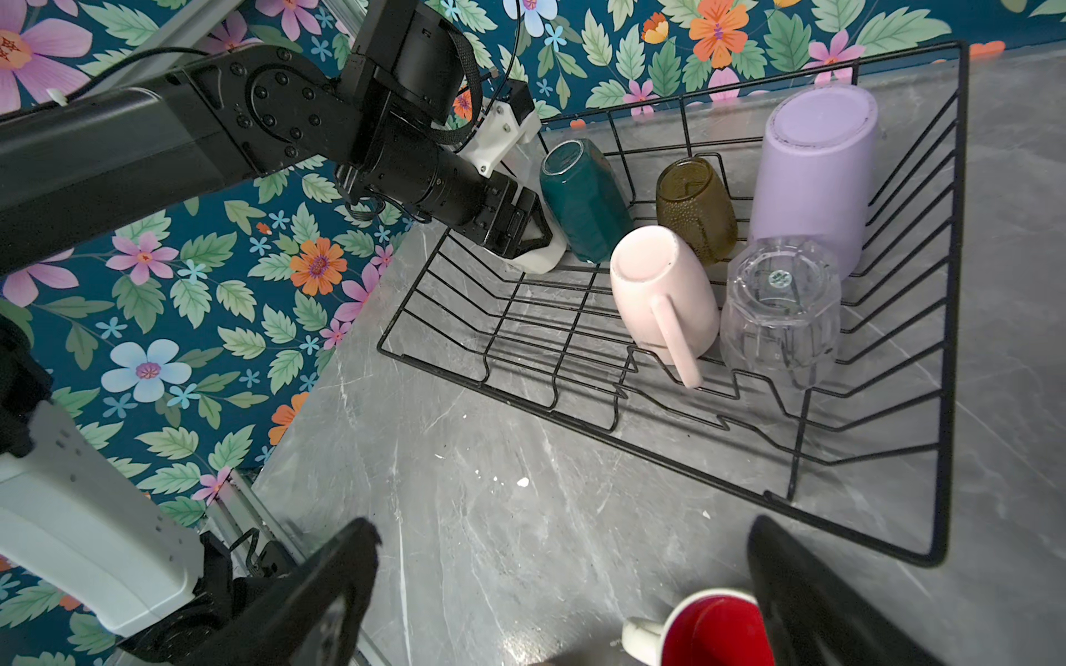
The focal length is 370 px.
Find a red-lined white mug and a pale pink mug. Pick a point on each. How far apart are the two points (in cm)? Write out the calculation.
Red-lined white mug: pixel (712, 632), depth ≈ 25.2 cm
Pale pink mug: pixel (660, 285), depth ≈ 26.8 cm
Gap across the image ≈ 22.3 cm
Depth gap = 26.8 - 25.2 = 1.6 cm
Total distance = √(gap across the image² + depth gap²) = √(22.3² + 1.6²) = 22.4 cm
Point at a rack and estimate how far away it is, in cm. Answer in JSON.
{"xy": [834, 454], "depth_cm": 27.9}
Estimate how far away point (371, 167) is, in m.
0.274
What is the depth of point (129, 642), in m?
0.300
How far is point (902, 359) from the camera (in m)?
0.288
